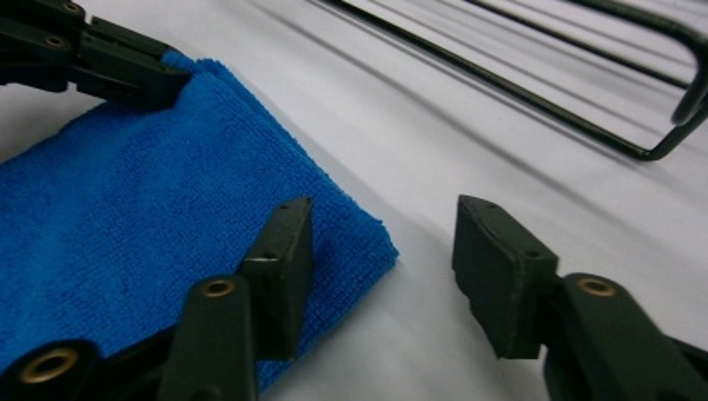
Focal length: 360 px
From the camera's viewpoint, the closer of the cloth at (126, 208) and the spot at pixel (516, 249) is the spot at pixel (516, 249).
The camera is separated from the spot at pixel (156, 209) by 5.4 in.
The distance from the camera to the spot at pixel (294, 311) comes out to 2.9 in.
